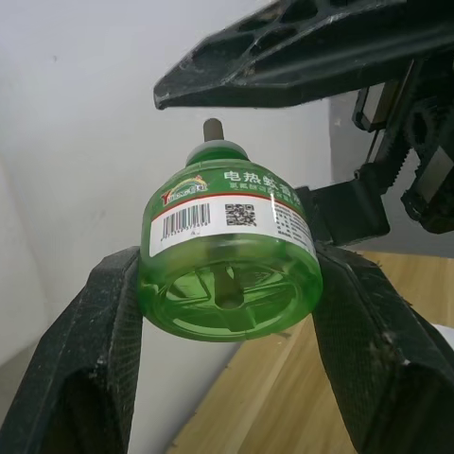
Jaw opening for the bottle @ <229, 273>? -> About 4.6 cm.
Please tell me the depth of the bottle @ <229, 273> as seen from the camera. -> About 7.7 cm.
